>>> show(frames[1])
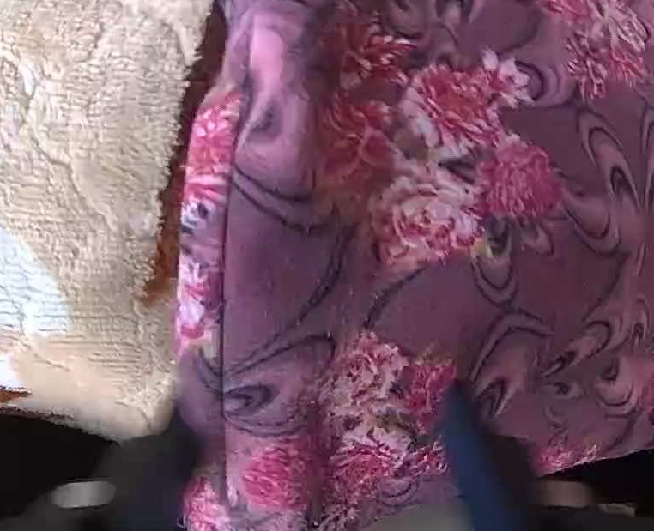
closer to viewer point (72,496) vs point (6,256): point (72,496)
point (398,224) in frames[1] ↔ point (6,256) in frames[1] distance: 0.084m
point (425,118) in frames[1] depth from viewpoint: 0.109m
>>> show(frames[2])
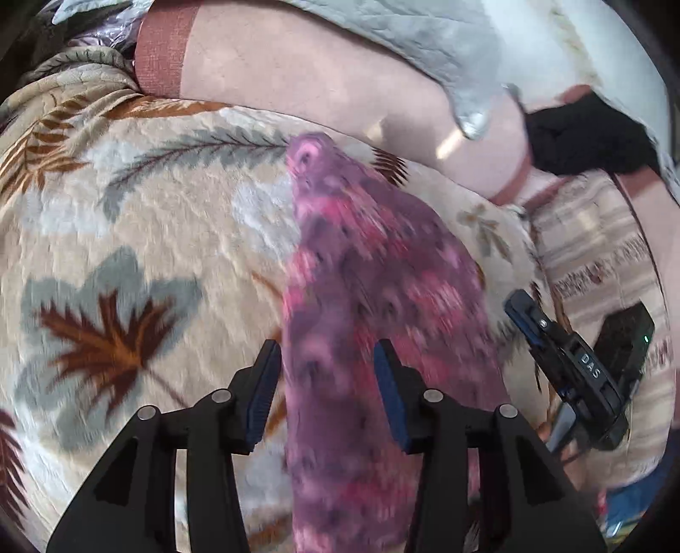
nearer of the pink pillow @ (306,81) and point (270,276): point (270,276)
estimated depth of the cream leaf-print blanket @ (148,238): 0.146m
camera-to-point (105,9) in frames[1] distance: 0.100m
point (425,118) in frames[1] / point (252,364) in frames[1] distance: 0.062m
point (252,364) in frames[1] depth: 0.094m
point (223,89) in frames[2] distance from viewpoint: 0.242m
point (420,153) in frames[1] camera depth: 0.109m
